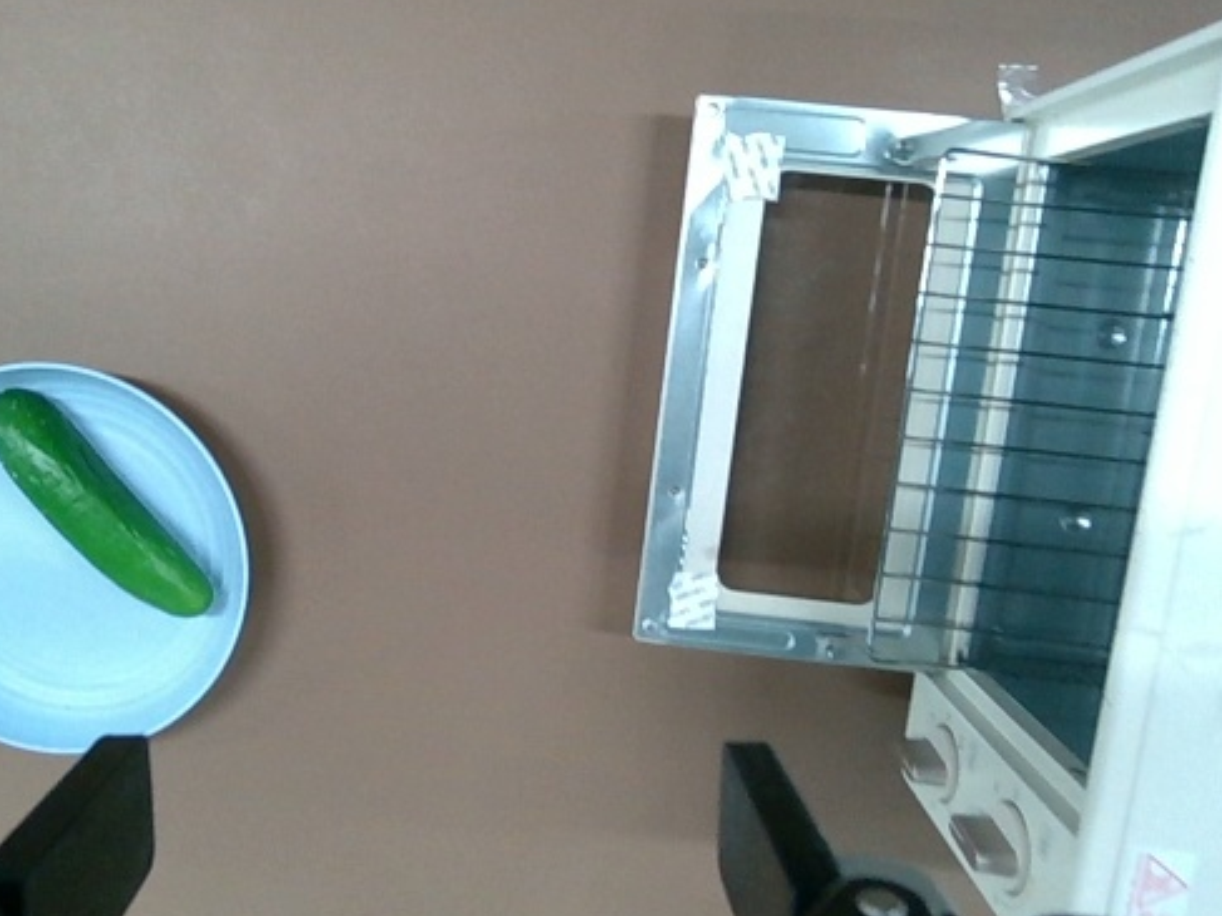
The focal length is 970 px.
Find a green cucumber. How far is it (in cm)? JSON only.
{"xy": [38, 445], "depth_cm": 51.2}
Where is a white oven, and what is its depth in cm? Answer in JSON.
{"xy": [982, 440], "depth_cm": 48.0}
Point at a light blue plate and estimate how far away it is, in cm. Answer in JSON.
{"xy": [11, 633], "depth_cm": 56.3}
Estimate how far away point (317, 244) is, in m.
0.54
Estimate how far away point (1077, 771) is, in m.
0.36
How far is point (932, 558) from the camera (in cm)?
49.0
